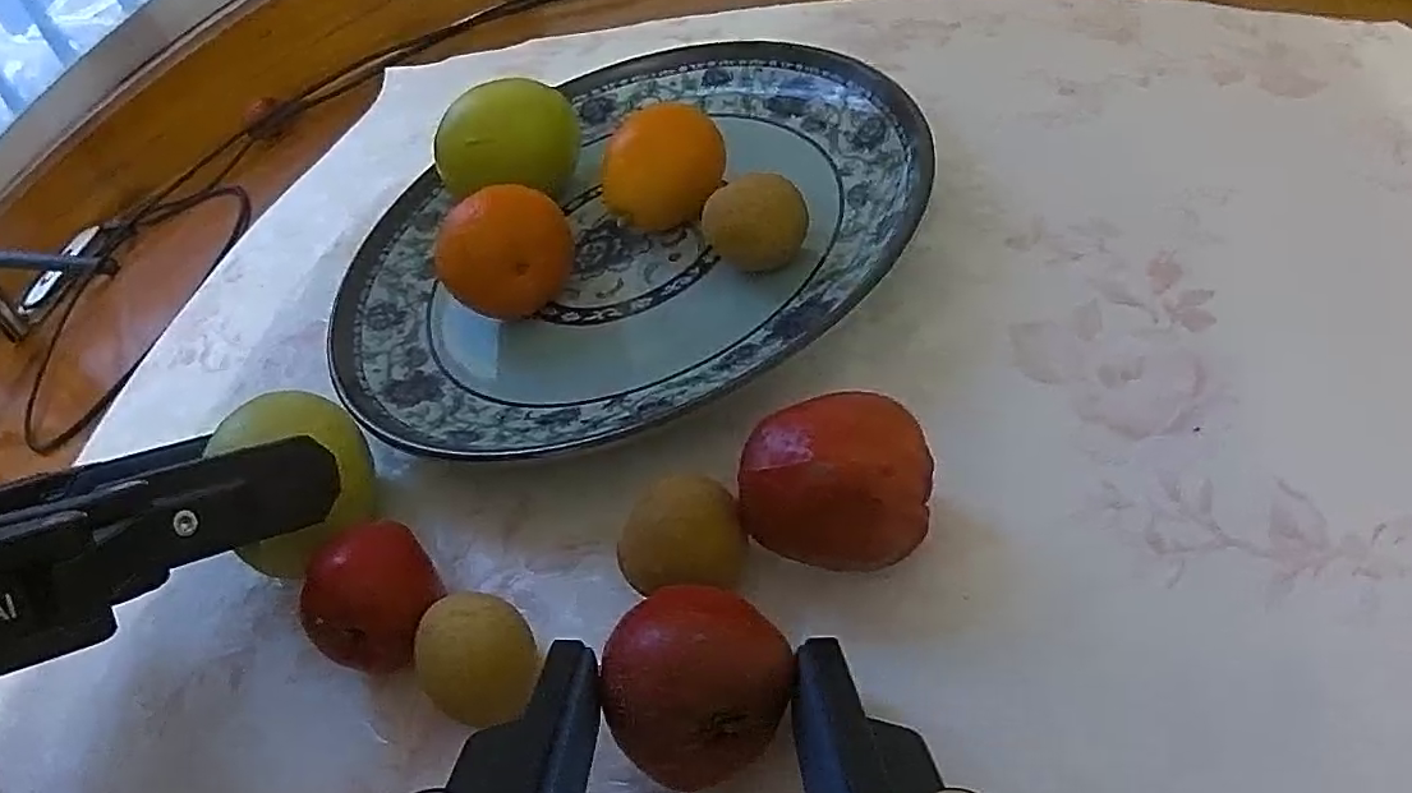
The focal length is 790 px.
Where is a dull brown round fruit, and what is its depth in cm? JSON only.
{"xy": [680, 533], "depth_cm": 13.5}
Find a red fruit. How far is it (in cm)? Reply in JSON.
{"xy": [836, 475], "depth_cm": 12.4}
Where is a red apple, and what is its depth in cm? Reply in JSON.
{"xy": [367, 591], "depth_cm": 14.1}
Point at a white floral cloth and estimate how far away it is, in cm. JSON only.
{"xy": [1305, 360], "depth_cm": 13.3}
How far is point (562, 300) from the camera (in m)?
0.206
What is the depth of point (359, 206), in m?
0.299
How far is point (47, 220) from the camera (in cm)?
49.6
